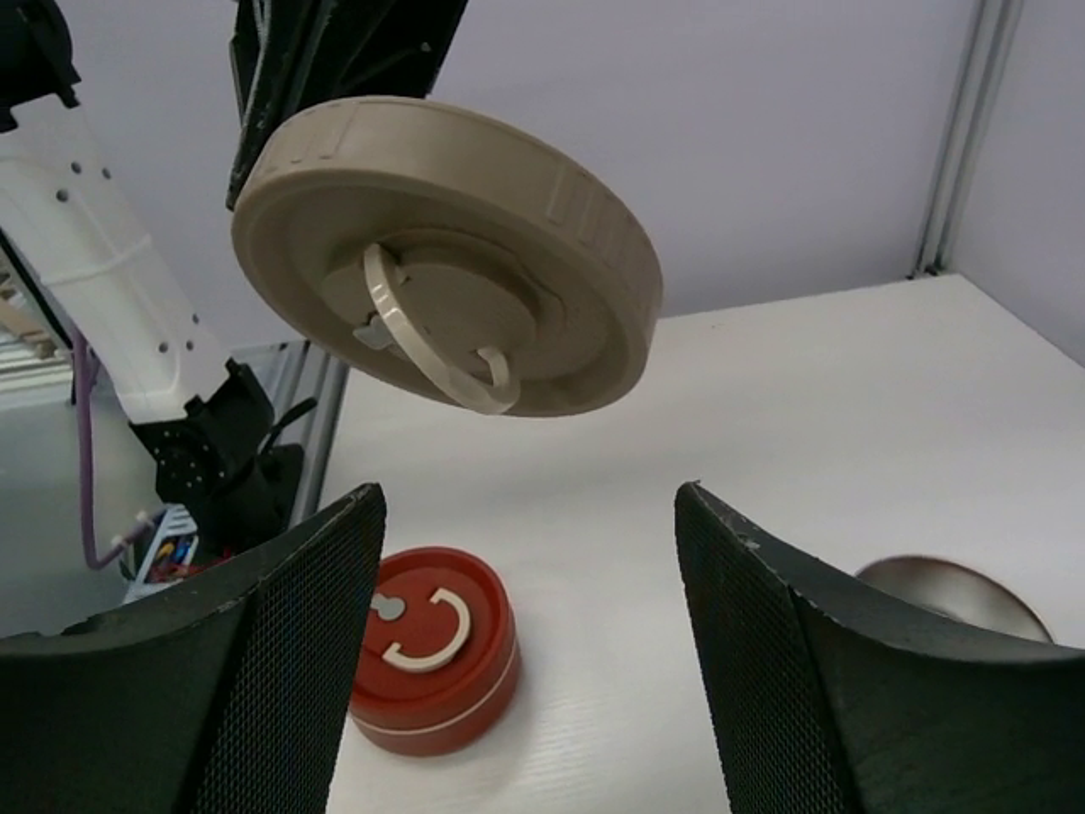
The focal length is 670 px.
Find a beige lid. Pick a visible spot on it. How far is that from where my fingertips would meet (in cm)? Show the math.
Where the fingertips would meet: at (525, 503), depth ≈ 14.9 cm
Beige lid: at (416, 233), depth ≈ 15.6 cm
Ahead = object depth − fingertip depth = 15.6 − 14.9 = 0.7 cm
Right of the fingertips ≈ -2.6 cm
Down from the fingertips ≈ -6.2 cm
Distance = √(ahead² + right² + down²) = √(0.7² + (-2.6)² + (-6.2)²) = 6.8 cm
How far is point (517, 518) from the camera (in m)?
0.54
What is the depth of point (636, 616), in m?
0.45
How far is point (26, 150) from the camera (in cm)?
35.0
